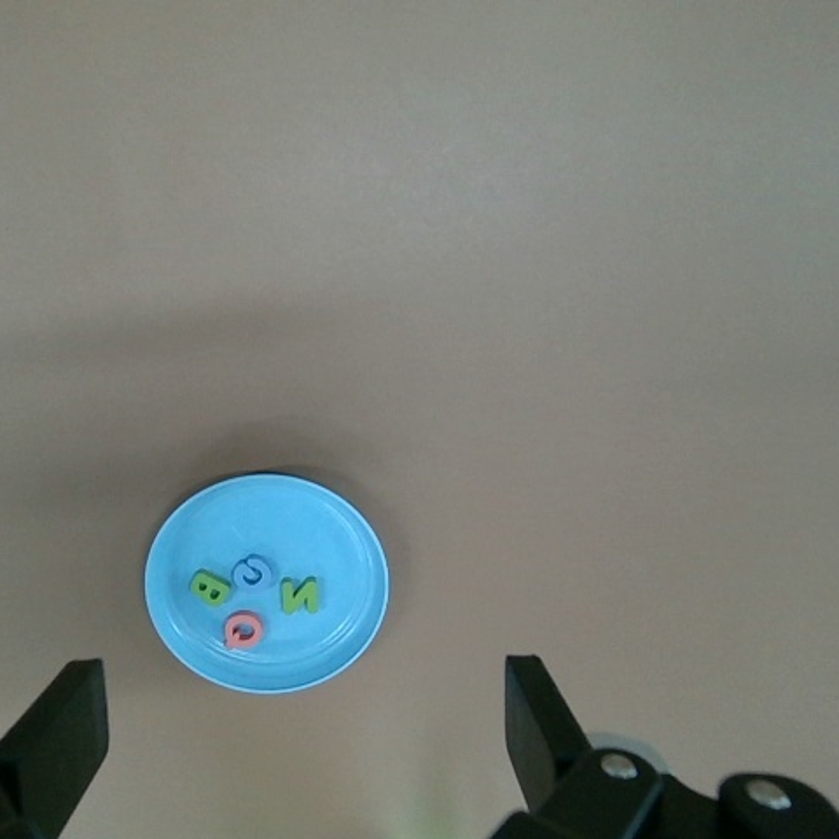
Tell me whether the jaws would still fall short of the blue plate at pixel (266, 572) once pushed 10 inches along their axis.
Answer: yes
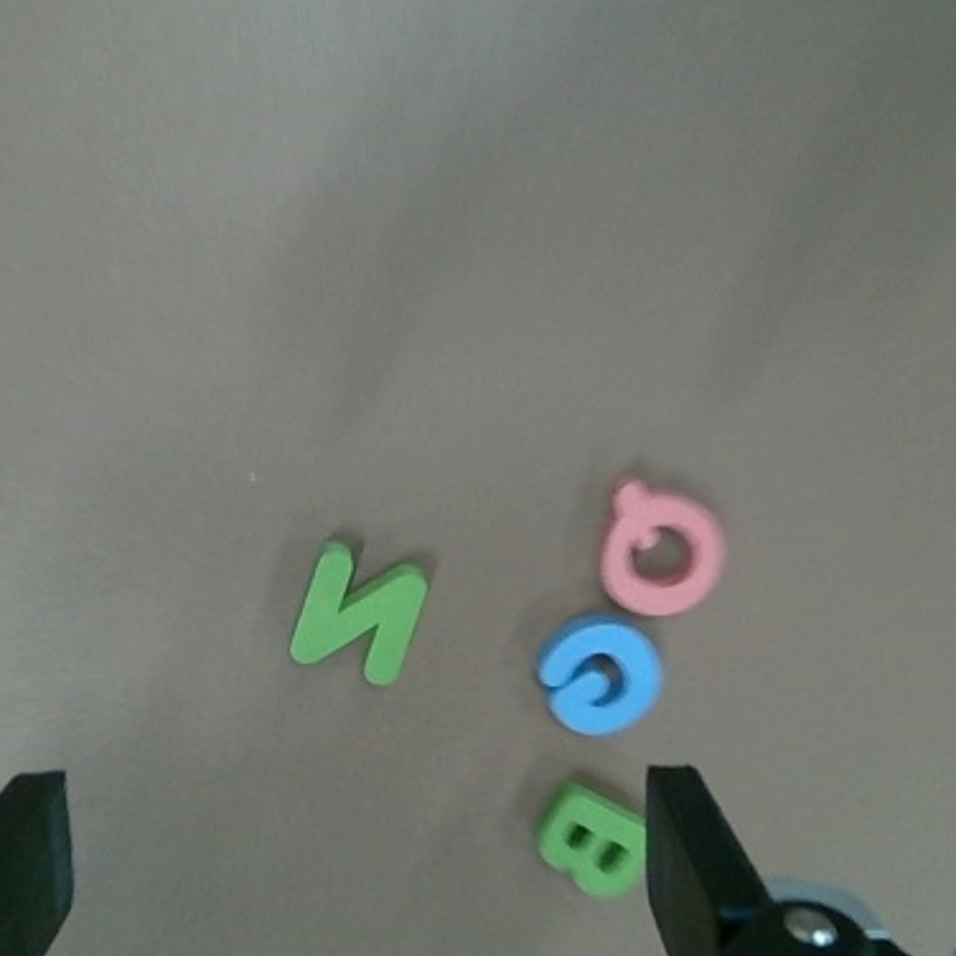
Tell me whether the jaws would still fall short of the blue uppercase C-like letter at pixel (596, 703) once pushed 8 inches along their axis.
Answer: no
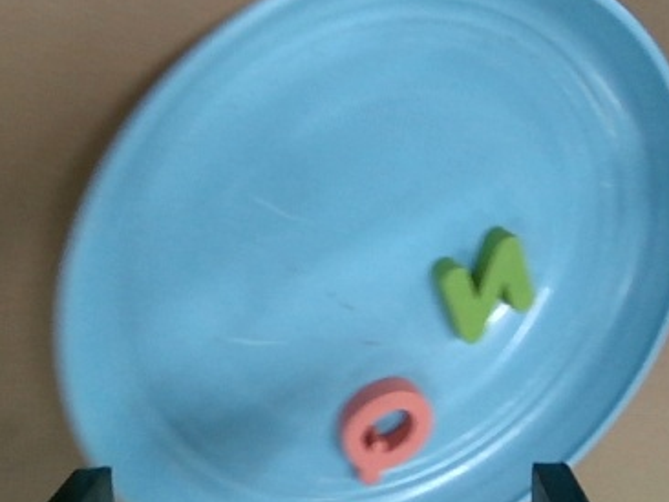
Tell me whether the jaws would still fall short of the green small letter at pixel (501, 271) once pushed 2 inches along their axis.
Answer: yes
